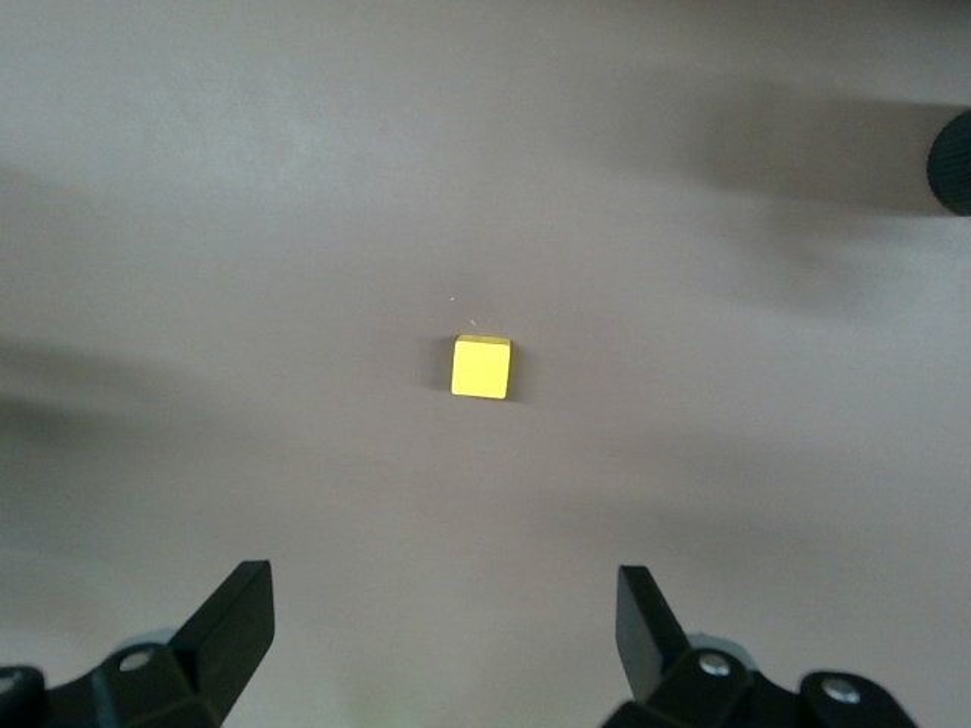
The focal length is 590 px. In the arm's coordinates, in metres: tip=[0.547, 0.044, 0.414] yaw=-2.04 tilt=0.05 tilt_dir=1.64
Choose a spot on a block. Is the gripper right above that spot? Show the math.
Block: pixel (481, 369)
Where the gripper would land: (492, 373)
Offset right in the image ≈ -0.009 m
Offset up in the image ≈ 0.004 m
Image right, in the arm's axes = (cos(yaw), sin(yaw)) = (cos(-2.04), sin(-2.04)) = (-0.452, -0.892)
Image up, in the arm's axes = (-sin(yaw), cos(yaw)) = (0.892, -0.452)
Move = offset right · image right + offset up · image up = -0.009 · (-0.452, -0.892) + 0.004 · (0.892, -0.452) = (0.008, 0.006) m
Target = tip + move = (0.547, 0.044) + (0.008, 0.006) = (0.555, 0.050) m
Length of the move = √(0.008² + 0.006²) = 0.010 m
Lined up (within 0.02 m)? 0.010 < 0.02, so yes
